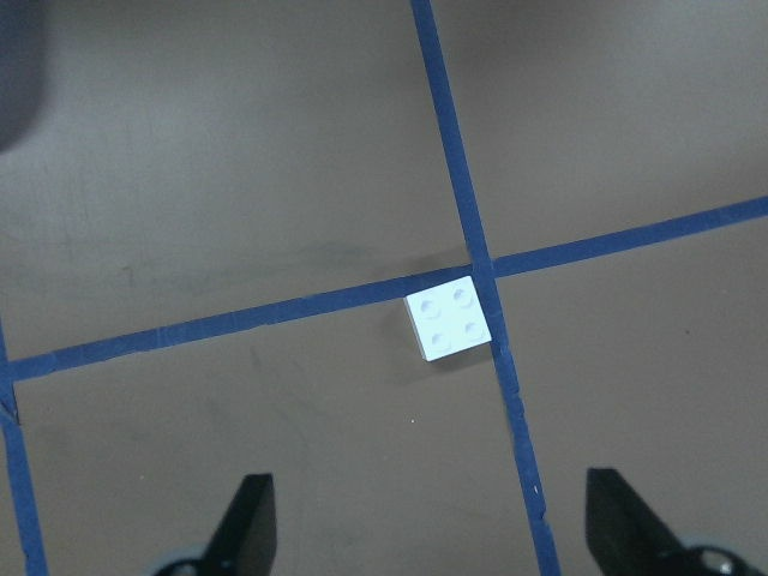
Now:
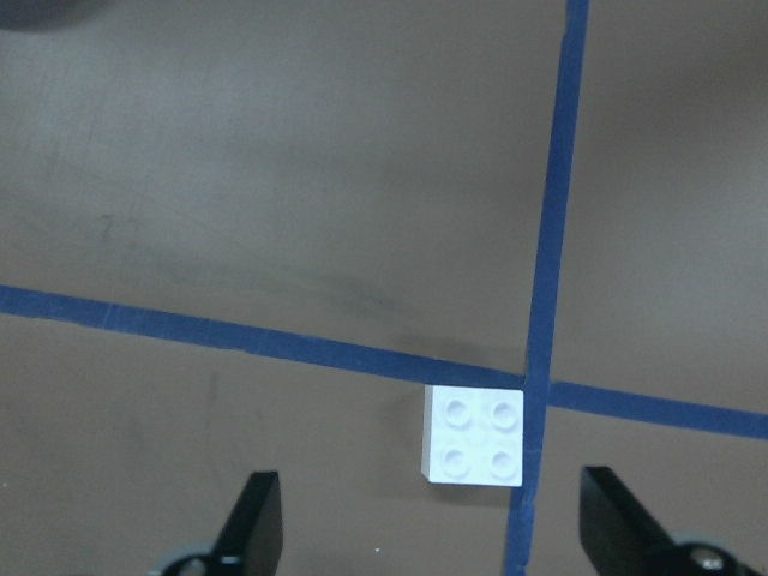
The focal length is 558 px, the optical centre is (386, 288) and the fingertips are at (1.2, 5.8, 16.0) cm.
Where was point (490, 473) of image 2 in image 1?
[467, 339]
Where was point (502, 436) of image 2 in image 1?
[465, 311]
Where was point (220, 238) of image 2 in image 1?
[214, 251]
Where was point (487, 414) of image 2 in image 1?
[450, 301]
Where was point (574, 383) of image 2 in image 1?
[509, 255]
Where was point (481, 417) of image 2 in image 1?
[446, 304]
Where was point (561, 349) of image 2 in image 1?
[491, 234]
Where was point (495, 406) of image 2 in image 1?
[453, 293]
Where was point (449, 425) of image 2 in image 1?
[426, 318]
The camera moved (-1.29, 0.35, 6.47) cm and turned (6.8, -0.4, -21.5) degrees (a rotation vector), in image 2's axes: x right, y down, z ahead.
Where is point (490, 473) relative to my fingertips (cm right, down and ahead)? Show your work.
In image 1: (467, 339)
Lens distortion: small
With the camera's turn undone = (467, 339) rotated by (-6.8, 0.4, 21.5) degrees = (435, 433)
Shift in x = 435 − 490 = -55 px
Pixels from centre = 435 − 386 = 49 px
Depth = (focal length × move right − pixels from centre × move ahead) / shift = (558 × (-1.29) − 49 × 6.47) / (-55) = (-719.82 − 317.03) / (-55) = -1036.85 / (-55) = 18.9 cm
Right of the camera = (x − centre x) × depth / focal length = (490 − 386) × 18.9 / 558 = 3.5 cm
Down from the camera = (y − centre y) × depth / focal length = (473 − 288) × 18.9 / 558 = 6.3 cm
From the fingertips = (right, down, depth) − fingertips = (3.5, 6.3, 18.9) − (1.2, 5.8, 16.0) = (2.3, 0.5, 2.9) cm
Between the fingers? no
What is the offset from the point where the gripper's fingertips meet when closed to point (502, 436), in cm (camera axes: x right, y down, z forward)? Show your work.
In image 1: (465, 311)
Lens distortion: small
With the camera's turn undone = (465, 311) rotated by (-6.8, 0.4, 21.5) degrees = (444, 405)
Shift in x = 444 − 502 = -58 px
Pixels from centre = 444 − 386 = 58 px
Depth = (focal length × move right − pixels from centre × move ahead) / shift = (558 × (-1.29) − 58 × 6.47) / (-58) = (-719.82 − 375.26) / (-58) = -1095.08 / (-58) = 18.9 cm
Right of the camera = (x − centre x) × depth / focal length = (502 − 386) × 18.9 / 558 = 3.9 cm
Down from the camera = (y − centre y) × depth / focal length = (436 − 288) × 18.9 / 558 = 5.0 cm
From the fingertips = (right, down, depth) − fingertips = (3.9, 5.0, 18.9) − (1.2, 5.8, 16.0) = (2.7, -0.8, 2.9) cm
Between the fingers? no
